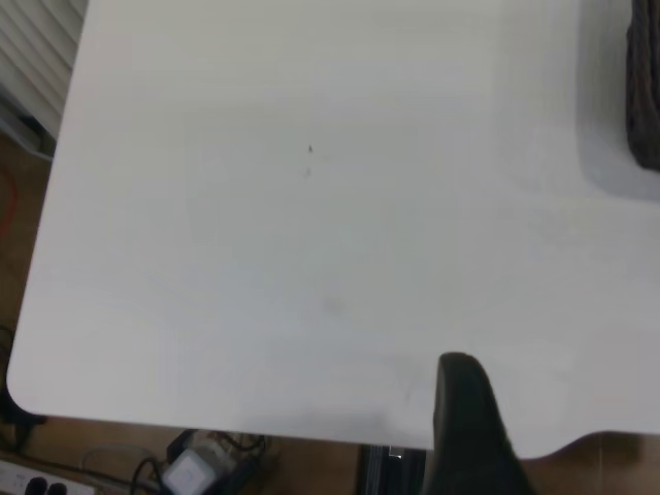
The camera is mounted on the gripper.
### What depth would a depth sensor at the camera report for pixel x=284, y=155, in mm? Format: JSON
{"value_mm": 524}

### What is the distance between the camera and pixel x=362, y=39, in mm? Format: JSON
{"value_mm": 548}

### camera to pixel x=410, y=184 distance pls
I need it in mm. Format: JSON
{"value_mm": 512}

